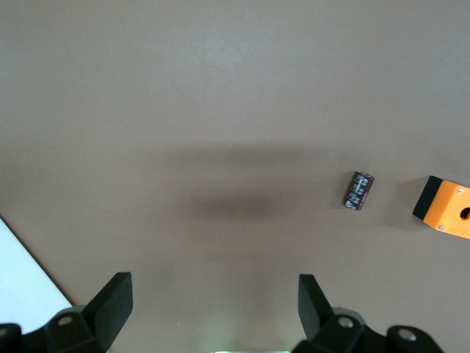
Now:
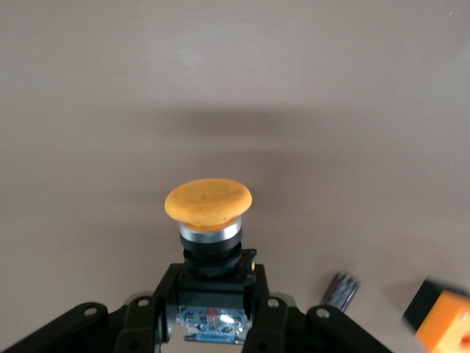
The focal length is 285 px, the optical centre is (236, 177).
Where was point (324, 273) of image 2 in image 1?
[344, 173]
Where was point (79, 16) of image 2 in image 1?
out of view
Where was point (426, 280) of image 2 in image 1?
[430, 176]
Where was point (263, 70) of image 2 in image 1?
out of view
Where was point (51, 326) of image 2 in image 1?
on the gripper
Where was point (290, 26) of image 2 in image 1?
out of view
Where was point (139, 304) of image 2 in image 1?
on the gripper
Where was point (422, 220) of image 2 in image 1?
[422, 123]
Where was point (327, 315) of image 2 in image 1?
on the gripper
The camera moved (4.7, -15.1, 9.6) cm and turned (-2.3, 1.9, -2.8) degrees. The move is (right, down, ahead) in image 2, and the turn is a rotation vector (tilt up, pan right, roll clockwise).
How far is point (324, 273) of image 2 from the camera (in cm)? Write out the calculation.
Match in image 1: (344, 173)
Lens distortion: small
With the camera's turn undone = (344, 173) rotated by (2.3, -1.9, 2.8) degrees = (334, 167)
Shift in y = 167 - 273 = -106 px
Pixels from centre = 167 - 177 = -10 px
Depth = (focal length * move down - pixels from centre * move ahead) / shift = (285 * (-15.1) - (-10) * 9.6) / (-106) = (-4303.5 - (-96)) / (-106) = -4207.5 / (-106) = 39.7 cm
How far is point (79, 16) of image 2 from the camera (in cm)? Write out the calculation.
Match in image 1: out of view, so can't triangulate
Estimated depth ~ 28.8 cm
